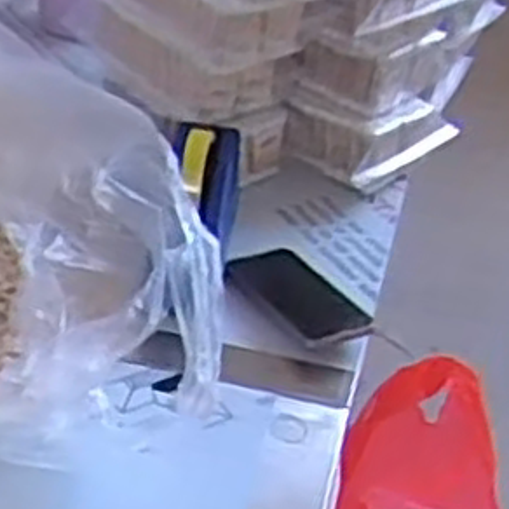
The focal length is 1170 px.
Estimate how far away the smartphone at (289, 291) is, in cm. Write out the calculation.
Opposite edges: (242, 256), (357, 338)
Physical size across the line of sight ≈ 13.6 cm
Apparent size = √((357 - 242)² + (338 - 256)²) = 141 px
Depth = focal length × physical size / apparent size = 1170 × 13.6 / 141 = 112.9 cm
